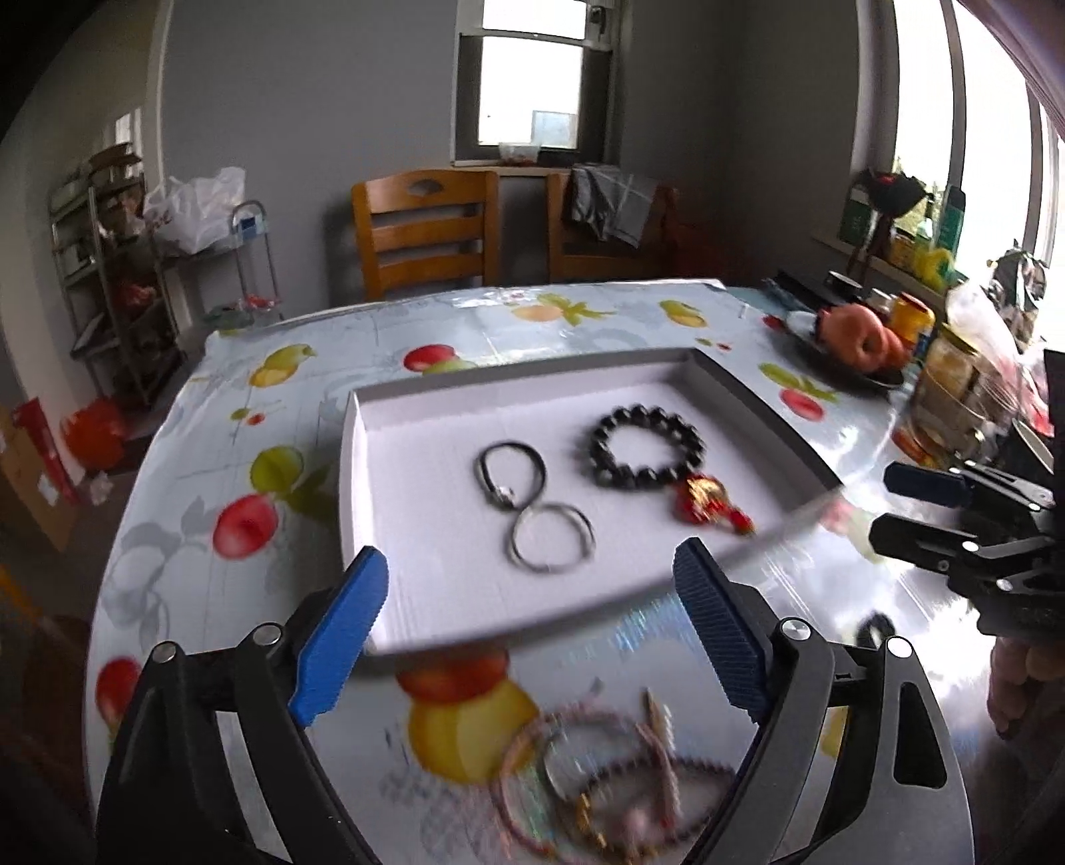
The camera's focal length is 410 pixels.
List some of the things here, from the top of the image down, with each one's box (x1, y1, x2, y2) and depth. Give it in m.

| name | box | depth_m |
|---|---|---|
| wooden chair | [351, 170, 500, 300] | 0.961 |
| wooden chair | [547, 172, 677, 283] | 1.101 |
| black plate | [787, 327, 903, 393] | 0.384 |
| white shallow box | [340, 349, 839, 655] | 0.243 |
| black bead bracelet | [589, 404, 705, 489] | 0.255 |
| silver bangle | [509, 502, 596, 574] | 0.236 |

